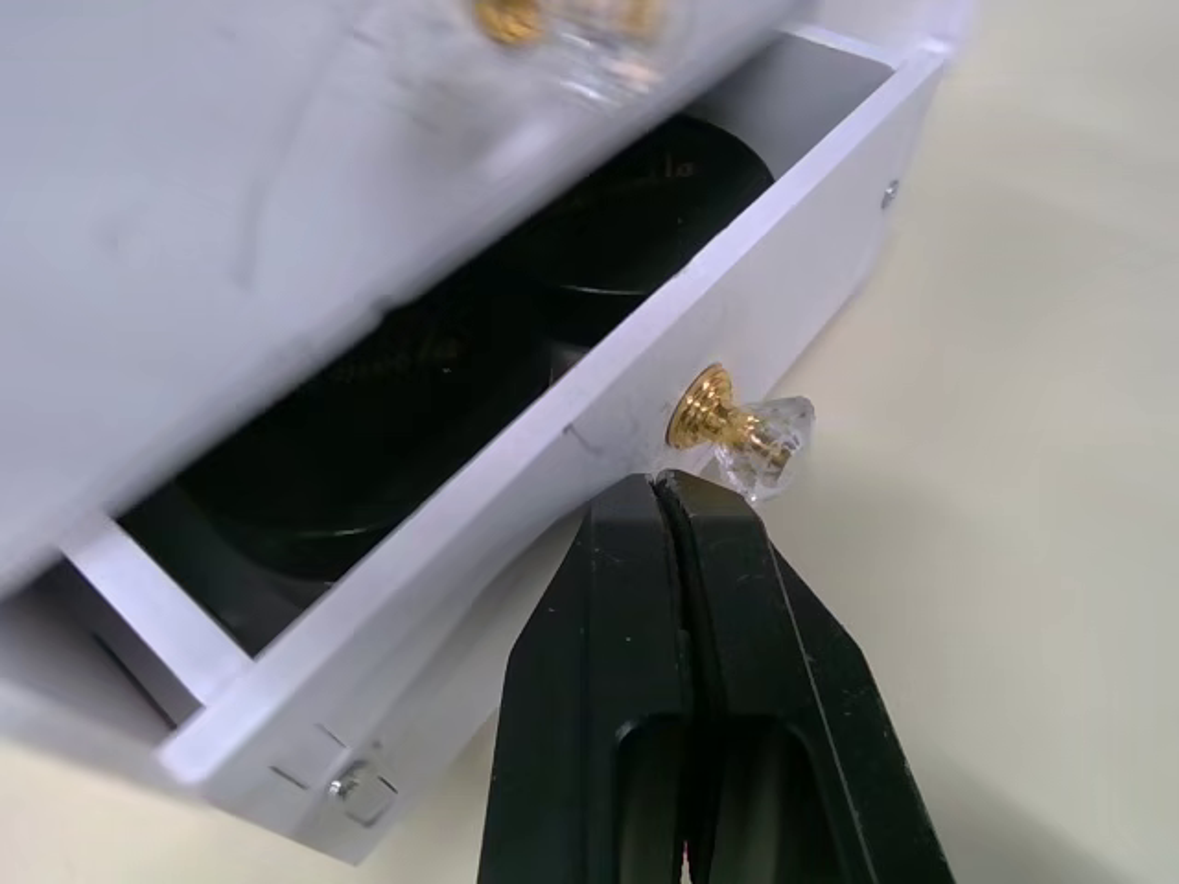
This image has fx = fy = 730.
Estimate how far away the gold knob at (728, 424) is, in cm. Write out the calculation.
Real span ≈ 1.7 cm
Endpoints: (681, 401), (793, 457)
Span in pixels = √((793 − 681)² + (457 − 401)²) = 125 px
Depth = focal length × real span / span in pixels = 730 × 1.7 / 125 = 9.9 cm
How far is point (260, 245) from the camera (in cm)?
6.3
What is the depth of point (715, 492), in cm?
8.3
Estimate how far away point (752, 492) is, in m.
0.101
